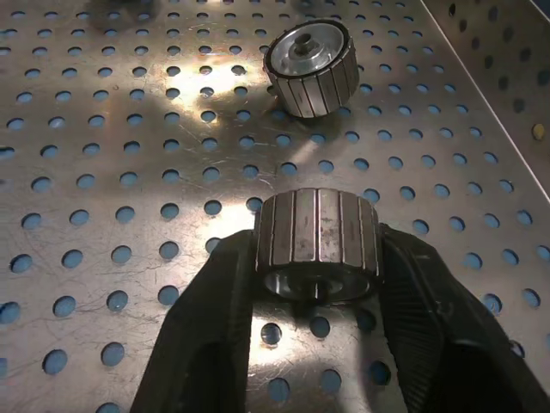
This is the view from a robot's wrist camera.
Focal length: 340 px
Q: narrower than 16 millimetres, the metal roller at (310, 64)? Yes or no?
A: no
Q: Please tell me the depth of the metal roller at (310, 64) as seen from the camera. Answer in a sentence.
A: The photo places the metal roller at (310, 64) at a depth of 133 millimetres.
